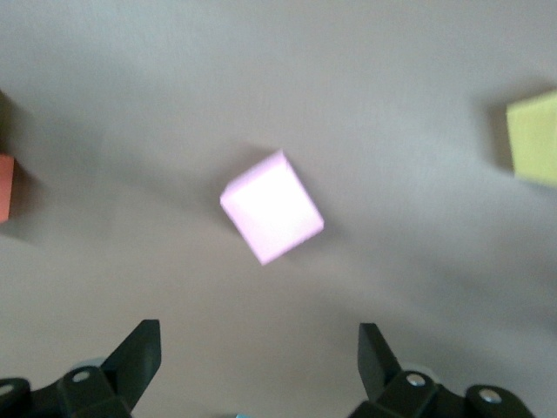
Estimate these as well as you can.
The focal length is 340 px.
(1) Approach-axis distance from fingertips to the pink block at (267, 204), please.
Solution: 10.3 cm
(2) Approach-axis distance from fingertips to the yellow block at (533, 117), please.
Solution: 12.4 cm
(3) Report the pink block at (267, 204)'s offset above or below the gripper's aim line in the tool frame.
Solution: up 6.0 cm
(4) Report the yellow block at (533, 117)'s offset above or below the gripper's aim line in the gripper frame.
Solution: up 13.1 cm
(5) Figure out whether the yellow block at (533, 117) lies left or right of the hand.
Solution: right
